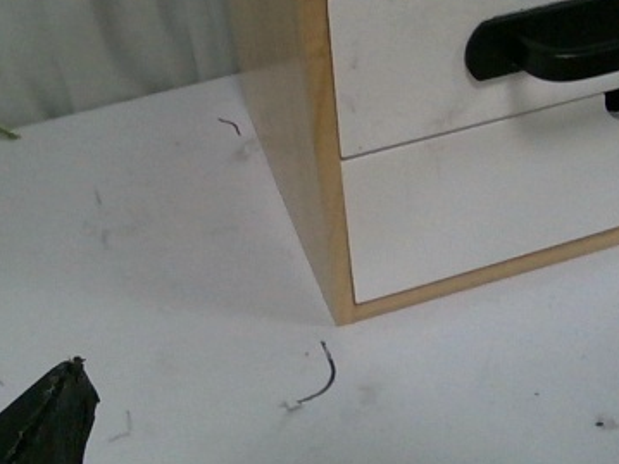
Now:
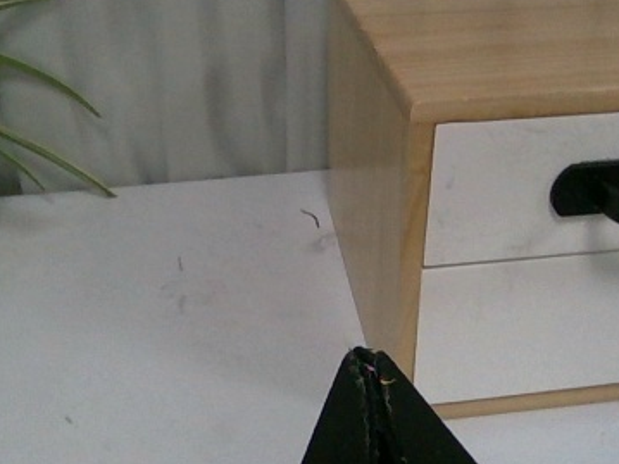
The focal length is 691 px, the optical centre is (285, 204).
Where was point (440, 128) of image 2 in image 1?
[332, 1]
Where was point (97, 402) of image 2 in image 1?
[28, 358]
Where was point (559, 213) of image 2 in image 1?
[477, 77]
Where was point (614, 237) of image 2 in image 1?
[538, 94]
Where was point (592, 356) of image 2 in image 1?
[531, 222]
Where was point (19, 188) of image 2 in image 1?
out of view
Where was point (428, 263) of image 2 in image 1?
[346, 153]
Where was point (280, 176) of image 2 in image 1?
[192, 87]
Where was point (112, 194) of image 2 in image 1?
[15, 135]
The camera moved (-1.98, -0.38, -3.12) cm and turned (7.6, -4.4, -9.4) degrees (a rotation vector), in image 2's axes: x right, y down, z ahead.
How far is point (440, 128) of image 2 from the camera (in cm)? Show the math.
Match in image 1: (332, 1)
Lens distortion: small
With the camera's turn undone = (332, 1) rotated by (-7.6, 4.4, 9.4) degrees = (408, 110)
Parallax in x = 408 - 440 = -32 px
Pixels from centre = 408 - 285 = 123 px
Depth = (focal length × move right - pixels from centre × move ahead) / parallax = (691 × (-1.98) - 123 × (-3.12)) / (-32) = (-1368.18 - (-383.76)) / (-32) = -984.42 / (-32) = 30.8 cm
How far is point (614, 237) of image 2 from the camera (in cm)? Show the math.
Match in image 1: (538, 94)
Lens distortion: small
With the camera's turn undone = (538, 94) rotated by (-7.6, 4.4, 9.4) degrees = (605, 232)
Parallax in x = 605 - 614 = -9 px, too small to triangulate
Depth ≈ 34.9 cm
